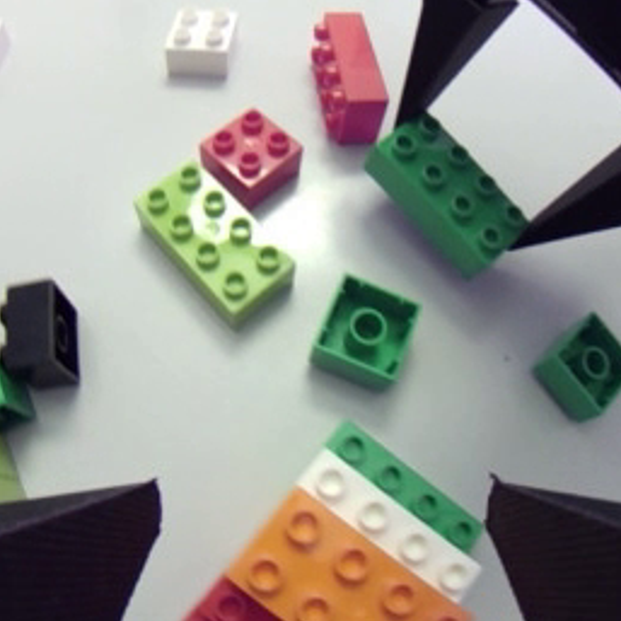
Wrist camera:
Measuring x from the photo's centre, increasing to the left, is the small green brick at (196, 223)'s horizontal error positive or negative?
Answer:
Positive.
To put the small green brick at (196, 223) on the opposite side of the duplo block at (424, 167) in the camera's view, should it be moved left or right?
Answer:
Right.
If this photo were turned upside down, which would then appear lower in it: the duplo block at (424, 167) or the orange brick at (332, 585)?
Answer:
The duplo block.
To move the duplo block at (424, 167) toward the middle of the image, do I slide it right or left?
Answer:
Left.
